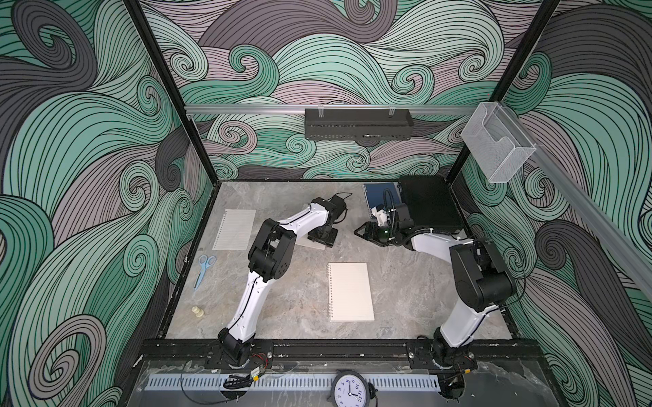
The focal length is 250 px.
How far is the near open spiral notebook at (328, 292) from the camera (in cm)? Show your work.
True size ~ 20.1 cm
Opposite edges: (328, 263), (329, 321)
Apparent size = sqrt((329 - 328)**2 + (321 - 263)**2) = 58 px
Distance from the camera = focal length * true size / apparent size = 250 * 20.1 / 58 = 86.6 cm
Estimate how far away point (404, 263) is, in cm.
95.3
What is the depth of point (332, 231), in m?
0.924
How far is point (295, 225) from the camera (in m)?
0.633
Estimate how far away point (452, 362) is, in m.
0.680
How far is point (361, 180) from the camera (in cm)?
125.9
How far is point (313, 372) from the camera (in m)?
0.719
